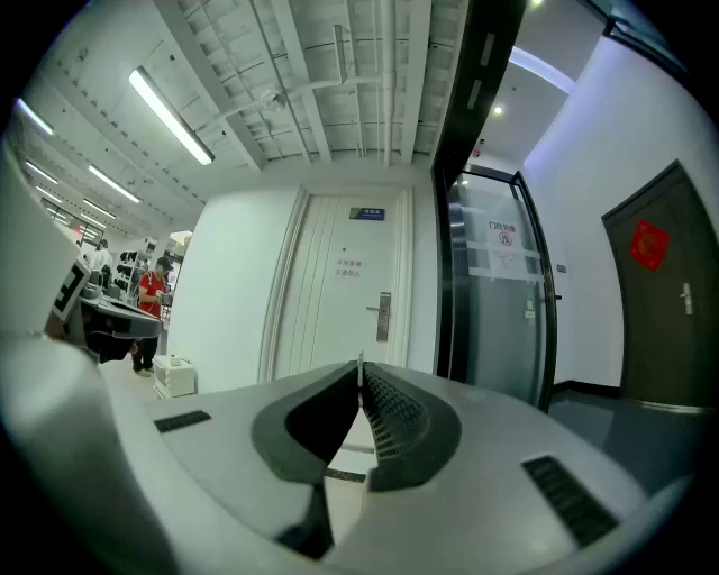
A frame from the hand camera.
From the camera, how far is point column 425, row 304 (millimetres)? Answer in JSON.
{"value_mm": 1142}
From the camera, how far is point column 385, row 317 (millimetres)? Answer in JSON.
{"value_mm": 1159}
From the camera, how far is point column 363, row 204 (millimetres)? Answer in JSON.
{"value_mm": 1458}
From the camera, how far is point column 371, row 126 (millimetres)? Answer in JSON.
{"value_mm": 1351}
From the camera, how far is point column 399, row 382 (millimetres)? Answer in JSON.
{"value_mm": 77}
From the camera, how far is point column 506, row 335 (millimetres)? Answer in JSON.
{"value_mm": 883}
